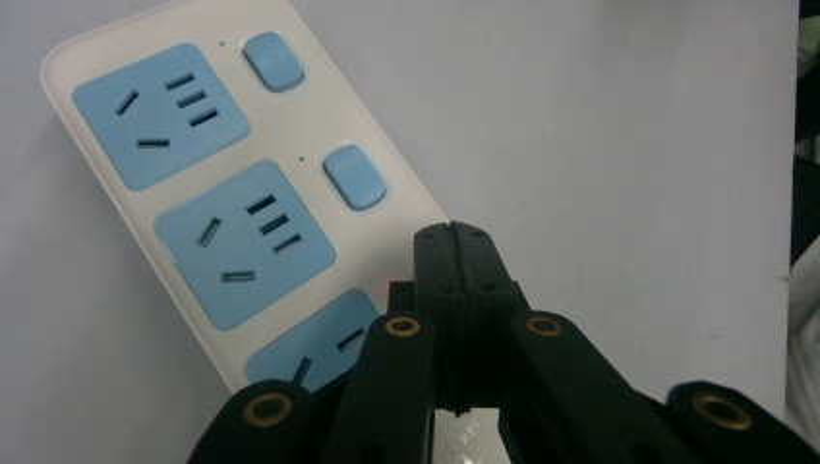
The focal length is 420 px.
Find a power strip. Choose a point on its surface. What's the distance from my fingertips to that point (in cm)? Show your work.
Where the fingertips would meet: pixel (445, 260), depth ≈ 11.4 cm
Power strip: pixel (275, 203), depth ≈ 11.1 cm
Forward = object depth - fingertip depth = 11.1 - 11.4 = -0.3 cm
Right of the fingertips ≈ -4.5 cm
Down from the fingertips ≈ -1.5 cm
Distance = √(forward² + right² + down²) = √((-0.3)² + (-4.5)² + (-1.5)²) = 4.8 cm
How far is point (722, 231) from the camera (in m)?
0.170
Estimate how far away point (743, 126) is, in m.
0.187
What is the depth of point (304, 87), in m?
0.122
